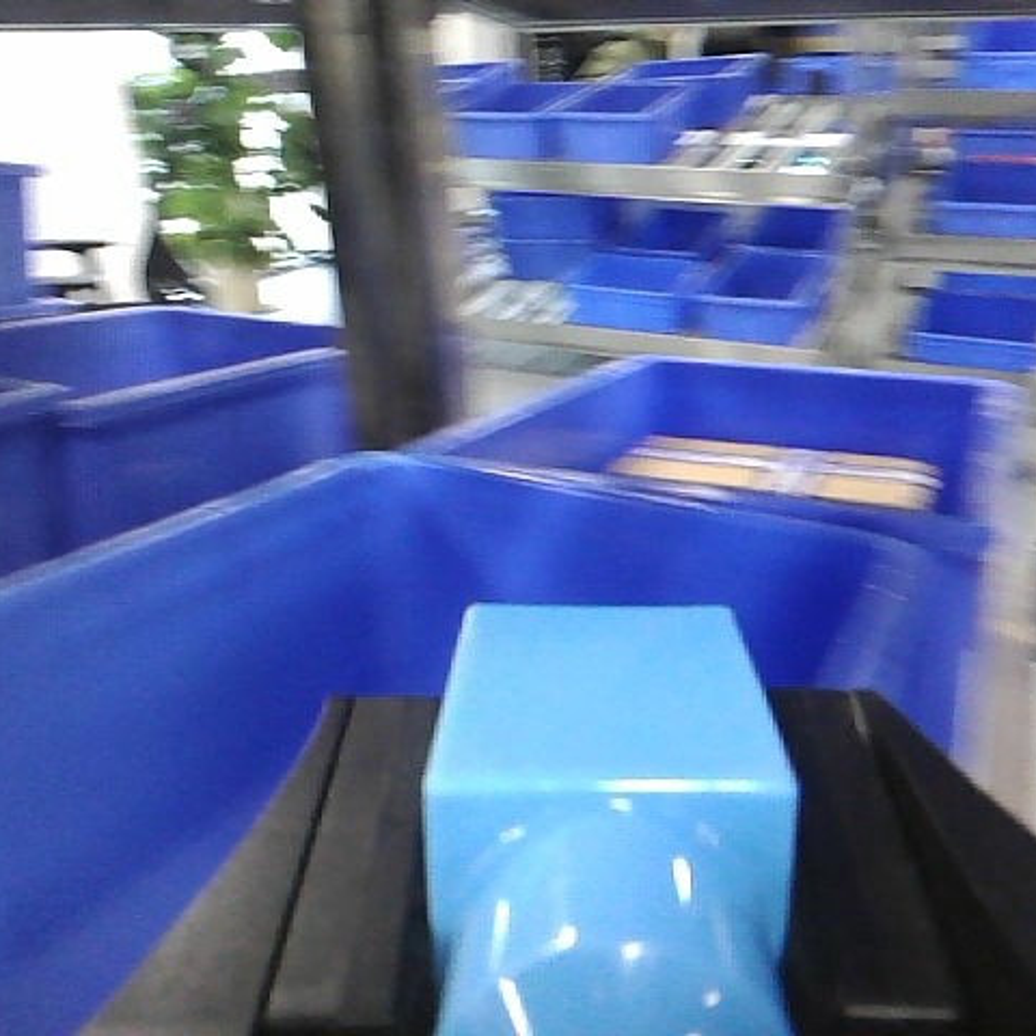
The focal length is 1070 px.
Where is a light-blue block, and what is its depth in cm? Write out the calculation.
Location: (611, 721)
Opposite edges: (426, 820), (797, 820)
Apparent span = 797 - 426 = 371 px
Physical span ≈ 3.1 cm
Distance = focal length · physical span / apparent span = 1070 · 3.1 / 371 = 8.9 cm
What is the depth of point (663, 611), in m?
0.11
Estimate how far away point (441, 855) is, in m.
0.09
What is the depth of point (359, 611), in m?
0.59
